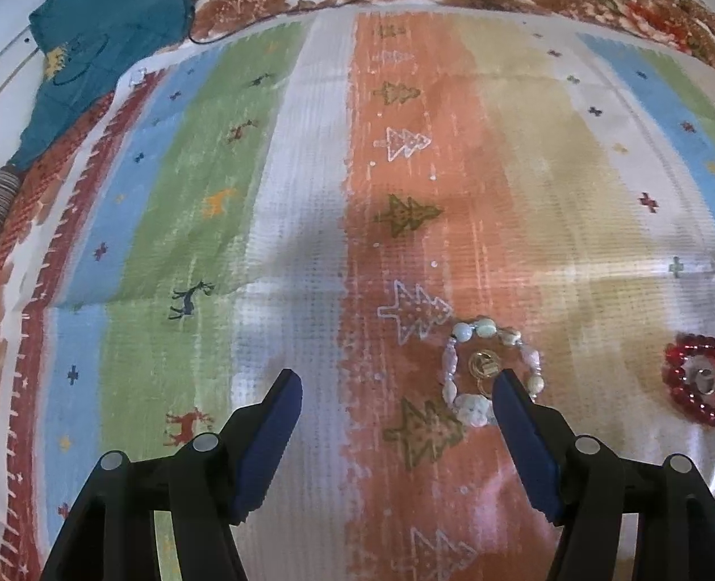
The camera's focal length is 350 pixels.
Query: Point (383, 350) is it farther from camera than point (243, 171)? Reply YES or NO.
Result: NO
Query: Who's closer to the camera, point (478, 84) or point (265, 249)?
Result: point (265, 249)
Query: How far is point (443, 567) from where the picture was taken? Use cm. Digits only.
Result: 13.0
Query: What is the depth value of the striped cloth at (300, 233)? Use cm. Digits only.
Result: 22.4
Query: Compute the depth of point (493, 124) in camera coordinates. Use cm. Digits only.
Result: 24.7
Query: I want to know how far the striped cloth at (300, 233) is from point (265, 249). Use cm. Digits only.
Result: 2.5
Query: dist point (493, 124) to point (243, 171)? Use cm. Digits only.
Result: 20.6
